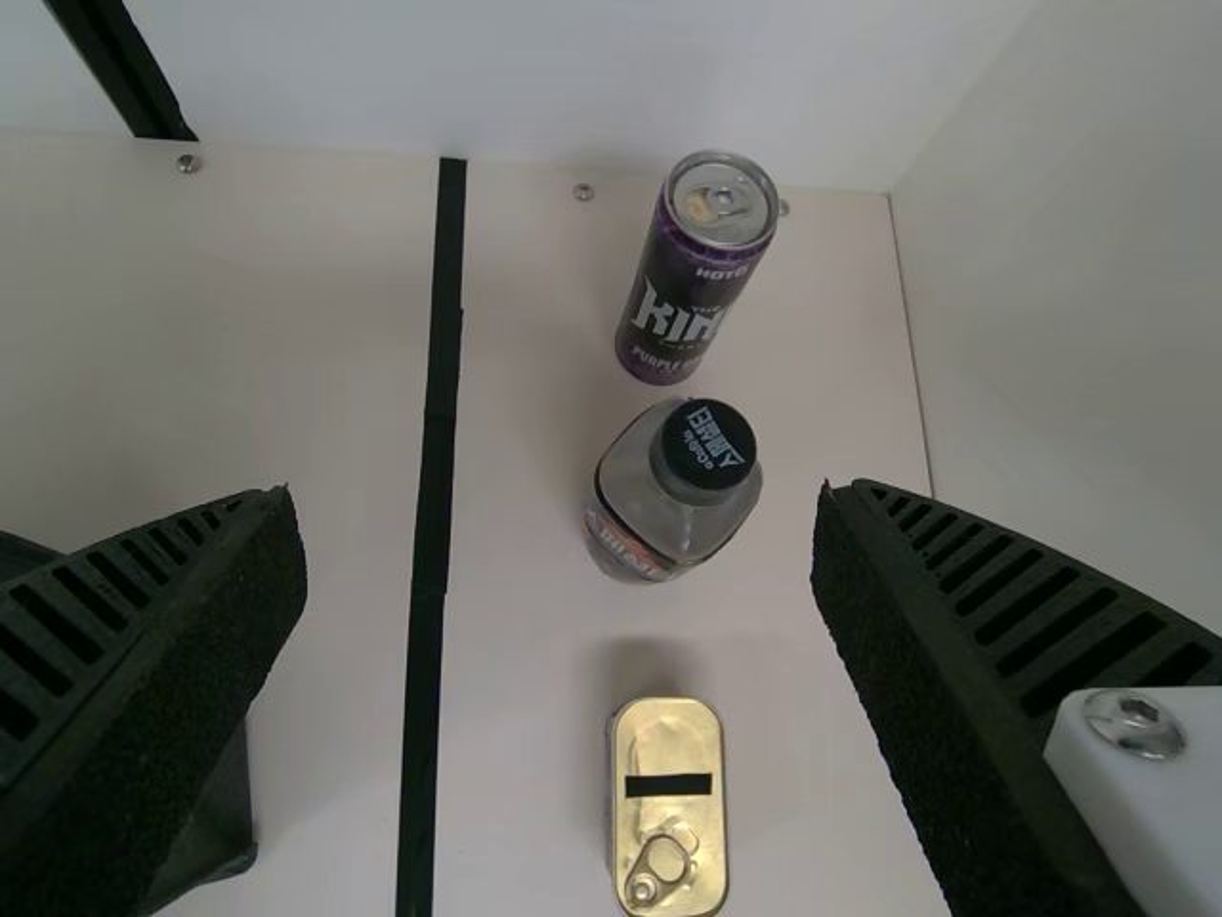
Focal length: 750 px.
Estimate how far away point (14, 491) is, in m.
0.40
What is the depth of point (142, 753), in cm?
6.9
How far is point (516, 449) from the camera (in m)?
0.45
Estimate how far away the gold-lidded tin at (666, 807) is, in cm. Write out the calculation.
Physical size ≈ 5.6 cm
Endpoints: (610, 807), (724, 807)
Size in pixels = 724 - 610 = 114 px
Depth = focal length · physical size / size in pixels = 750 · 5.6 / 114 = 36.8 cm
